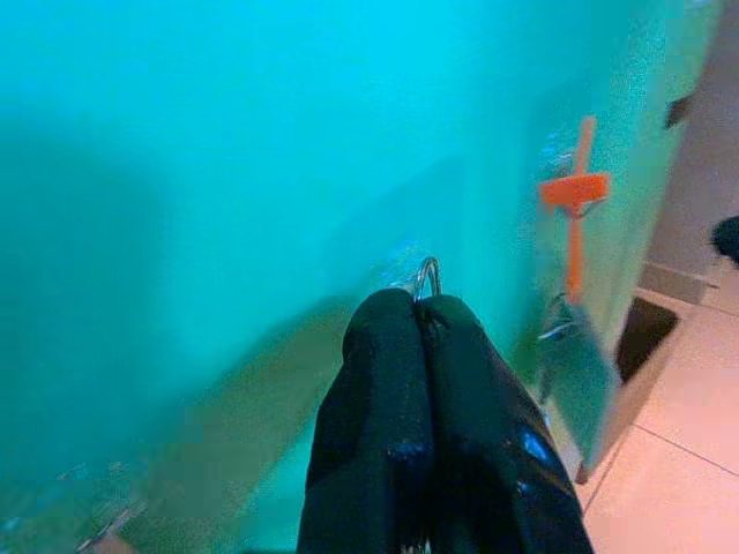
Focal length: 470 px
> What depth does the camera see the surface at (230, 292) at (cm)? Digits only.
8.3
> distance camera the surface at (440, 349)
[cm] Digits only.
7.6
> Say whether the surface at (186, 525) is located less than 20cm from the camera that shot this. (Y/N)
Y.
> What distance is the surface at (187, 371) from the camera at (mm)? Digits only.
82
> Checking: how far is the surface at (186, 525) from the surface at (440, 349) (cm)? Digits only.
6.5
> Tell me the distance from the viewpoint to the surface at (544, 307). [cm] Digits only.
22.3
